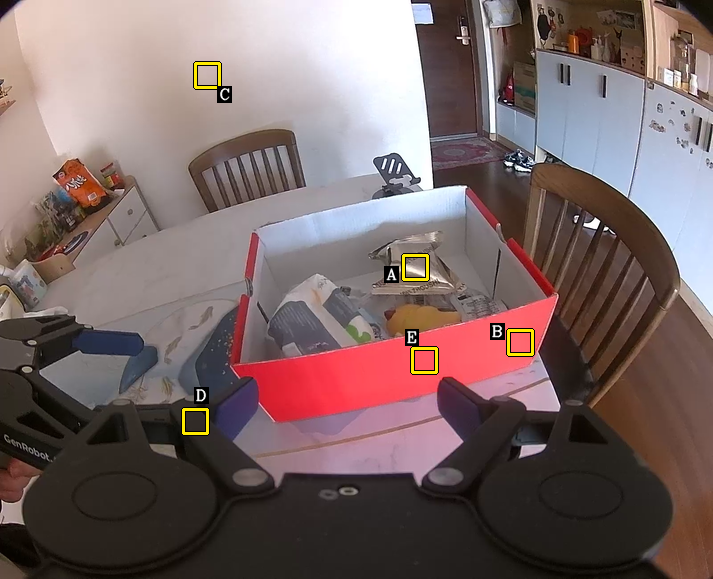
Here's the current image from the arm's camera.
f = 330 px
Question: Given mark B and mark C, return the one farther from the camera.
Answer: mark C

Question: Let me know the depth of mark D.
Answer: 0.074 metres

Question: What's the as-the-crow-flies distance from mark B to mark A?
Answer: 0.130 metres

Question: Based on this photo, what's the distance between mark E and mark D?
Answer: 0.221 metres

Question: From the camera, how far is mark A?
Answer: 0.336 metres

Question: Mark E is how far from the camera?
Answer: 0.270 metres

